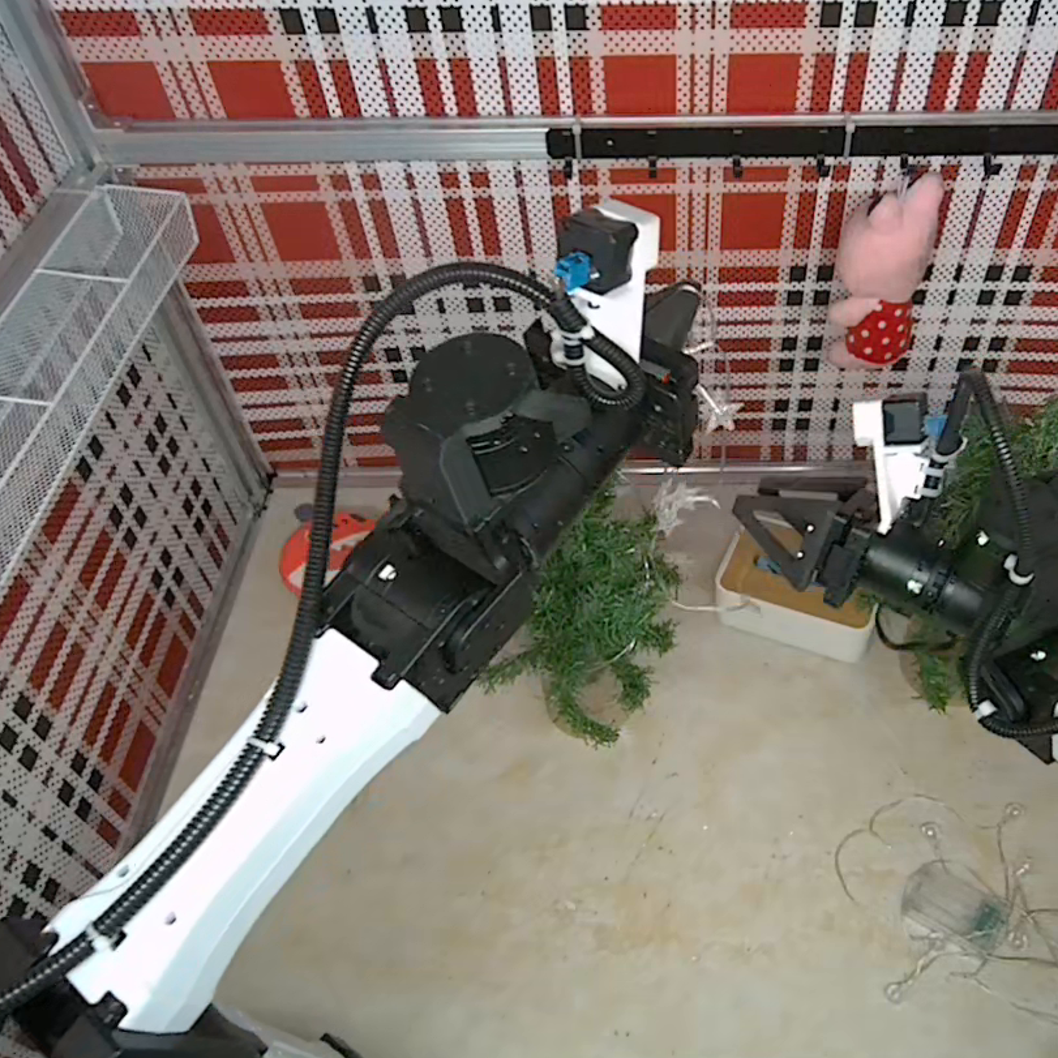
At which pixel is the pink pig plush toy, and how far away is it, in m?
(887, 240), 0.929 m
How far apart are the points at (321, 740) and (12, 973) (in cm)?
15.3
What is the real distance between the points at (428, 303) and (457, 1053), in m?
0.772
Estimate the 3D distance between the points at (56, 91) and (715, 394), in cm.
69.9
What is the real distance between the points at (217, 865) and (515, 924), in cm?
50.9
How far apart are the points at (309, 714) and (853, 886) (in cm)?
61.6
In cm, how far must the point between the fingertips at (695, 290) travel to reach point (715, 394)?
8.2
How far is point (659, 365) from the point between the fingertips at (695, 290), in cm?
9.7
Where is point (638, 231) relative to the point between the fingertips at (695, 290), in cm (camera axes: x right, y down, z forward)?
-3.1, 0.5, -11.6
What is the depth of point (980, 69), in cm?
88.6
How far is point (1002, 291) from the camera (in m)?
1.092
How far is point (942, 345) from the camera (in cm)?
115.3
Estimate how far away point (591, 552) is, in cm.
76.2
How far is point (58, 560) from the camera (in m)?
0.885
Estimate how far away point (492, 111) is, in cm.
91.4
